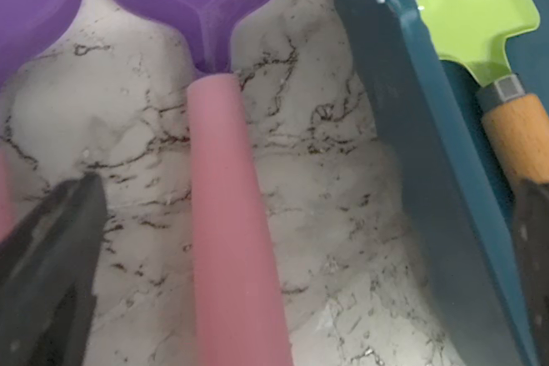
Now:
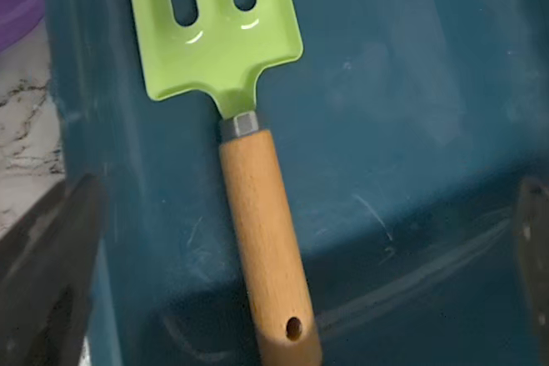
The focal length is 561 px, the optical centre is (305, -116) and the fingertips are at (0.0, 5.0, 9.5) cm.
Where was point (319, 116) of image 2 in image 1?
out of view
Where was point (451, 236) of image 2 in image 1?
out of view
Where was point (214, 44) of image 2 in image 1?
[449, 13]
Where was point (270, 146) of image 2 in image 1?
[542, 110]
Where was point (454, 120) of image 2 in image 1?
out of view
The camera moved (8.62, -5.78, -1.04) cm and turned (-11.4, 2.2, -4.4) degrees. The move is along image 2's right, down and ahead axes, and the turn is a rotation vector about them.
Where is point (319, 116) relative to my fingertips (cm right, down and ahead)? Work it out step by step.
Same point in image 1: out of view, so can't triangulate
Estimated depth ≈ 25.4 cm
Right of the camera ≈ 0.6 cm
Down from the camera ≈ 9.8 cm
From the fingertips = (right, down, depth) - fingertips = (0.6, 9.8, 25.4) - (0.0, 5.0, 9.5) = (0.6, 4.8, 15.9) cm
Between the fingers? no
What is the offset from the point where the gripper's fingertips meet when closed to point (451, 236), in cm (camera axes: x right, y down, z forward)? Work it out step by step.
Same point in image 1: out of view, so can't triangulate
Estimated depth ≈ 25.6 cm
Right of the camera ≈ 6.7 cm
Down from the camera ≈ 15.0 cm
From the fingertips = (right, down, depth) - fingertips = (6.7, 15.0, 25.6) - (0.0, 5.0, 9.5) = (6.7, 10.0, 16.1) cm
Between the fingers? no
